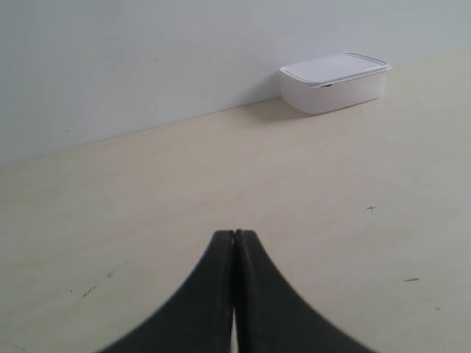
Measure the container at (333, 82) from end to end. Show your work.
Physical span ≈ 20.3 cm
Opposite edges: (281, 94), (388, 69)
Span in the image = √((388 − 281)² + (94 − 69)²) = 110 px
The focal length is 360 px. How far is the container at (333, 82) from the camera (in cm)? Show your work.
Depth = focal length × physical span ÷ span in the image = 360 × 20.3 ÷ 110 = 66.4 cm
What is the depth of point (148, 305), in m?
0.334
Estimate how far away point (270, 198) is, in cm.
45.5
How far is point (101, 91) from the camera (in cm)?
62.5
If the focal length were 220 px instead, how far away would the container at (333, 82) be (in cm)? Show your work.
Depth = focal length × physical span ÷ span in the image = 220 × 20.3 ÷ 110 = 40.6 cm
